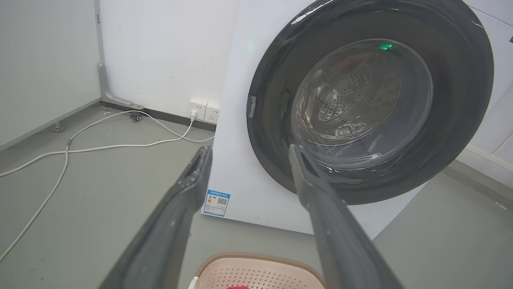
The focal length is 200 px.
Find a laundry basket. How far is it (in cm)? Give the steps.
Position in the image: (256, 273)
Endpoints: (196, 270), (316, 270)
Apparent span = 316 − 196 = 120 px
True span ≈ 26.6 cm
Distance from the camera = focal length × true span ÷ apparent span = 200 × 26.6 ÷ 120 = 44.3 cm
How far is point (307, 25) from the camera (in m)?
0.34
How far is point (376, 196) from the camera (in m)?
0.51
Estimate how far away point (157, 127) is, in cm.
110.8
